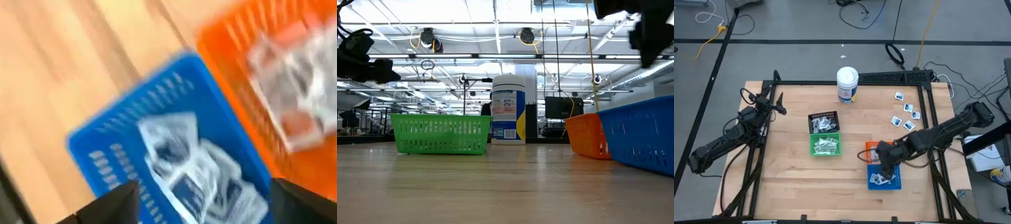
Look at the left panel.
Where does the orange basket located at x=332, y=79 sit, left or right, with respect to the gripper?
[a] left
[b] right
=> b
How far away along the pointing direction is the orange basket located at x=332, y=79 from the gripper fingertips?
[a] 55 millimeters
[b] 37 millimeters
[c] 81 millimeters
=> c
